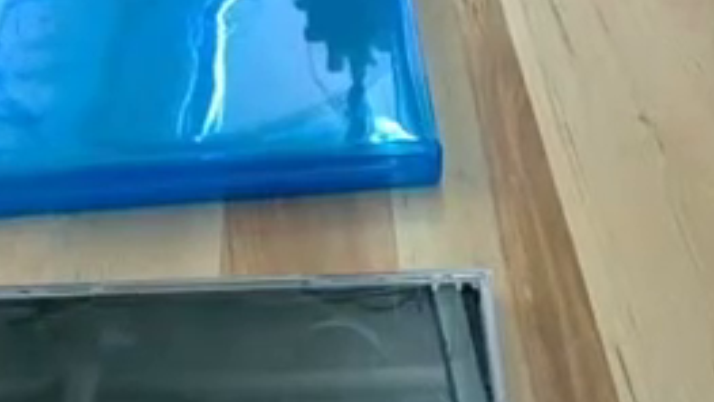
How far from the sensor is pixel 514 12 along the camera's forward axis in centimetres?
29.6

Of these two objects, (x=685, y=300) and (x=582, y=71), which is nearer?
(x=685, y=300)

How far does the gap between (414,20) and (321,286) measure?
0.333 ft

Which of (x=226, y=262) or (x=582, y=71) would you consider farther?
(x=582, y=71)

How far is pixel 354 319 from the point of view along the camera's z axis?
20.3 centimetres

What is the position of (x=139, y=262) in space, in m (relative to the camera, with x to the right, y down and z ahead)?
(-0.054, 0.016, 0.222)

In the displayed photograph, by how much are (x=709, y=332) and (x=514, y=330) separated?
0.148ft

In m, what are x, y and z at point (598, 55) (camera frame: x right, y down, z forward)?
(0.075, -0.044, 0.277)

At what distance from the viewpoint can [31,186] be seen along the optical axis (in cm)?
23.2

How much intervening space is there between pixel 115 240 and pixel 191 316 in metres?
0.035

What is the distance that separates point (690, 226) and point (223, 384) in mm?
123

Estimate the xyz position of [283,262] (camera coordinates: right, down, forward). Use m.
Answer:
(-0.018, 0.016, 0.219)

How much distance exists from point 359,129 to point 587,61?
3.25 inches

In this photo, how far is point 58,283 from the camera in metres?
0.218

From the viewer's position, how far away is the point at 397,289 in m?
0.209

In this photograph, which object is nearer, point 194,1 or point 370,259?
point 370,259

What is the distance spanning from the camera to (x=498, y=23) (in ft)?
0.956

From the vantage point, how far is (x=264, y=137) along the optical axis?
0.778ft

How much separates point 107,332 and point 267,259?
42mm

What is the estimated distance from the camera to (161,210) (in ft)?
0.773

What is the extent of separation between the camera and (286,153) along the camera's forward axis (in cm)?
23.3
